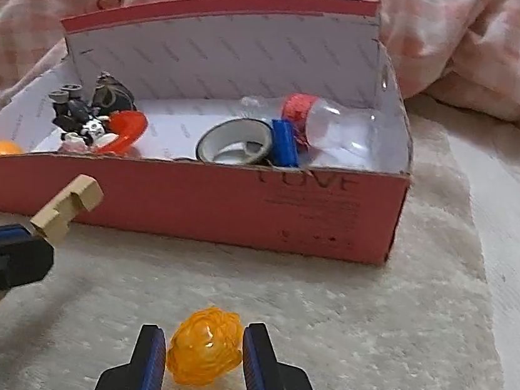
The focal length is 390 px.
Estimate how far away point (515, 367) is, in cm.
12.2
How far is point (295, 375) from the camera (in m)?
0.089
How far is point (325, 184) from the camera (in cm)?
15.3
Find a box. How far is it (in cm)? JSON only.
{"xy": [206, 49], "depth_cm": 28.7}
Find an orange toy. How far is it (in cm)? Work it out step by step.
Pixel: (206, 343)
Endpoints: (187, 318), (223, 374)
Apparent span = √((223 - 187)² + (374 - 318)²) = 67 px
True span ≈ 2.1 cm
Depth = focal length × true span / apparent span = 390 × 2.1 / 67 = 12.2 cm
